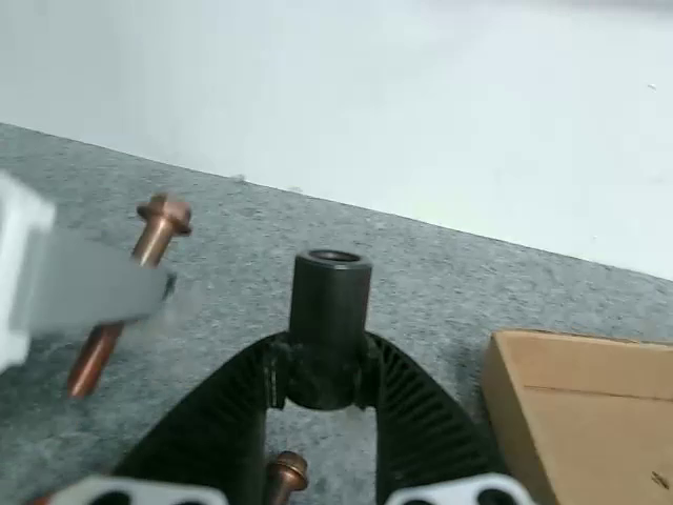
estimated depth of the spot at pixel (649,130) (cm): 37.6
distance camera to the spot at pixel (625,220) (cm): 41.3
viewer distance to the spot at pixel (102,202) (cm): 41.8
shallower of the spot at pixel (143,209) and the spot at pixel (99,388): spot at pixel (143,209)
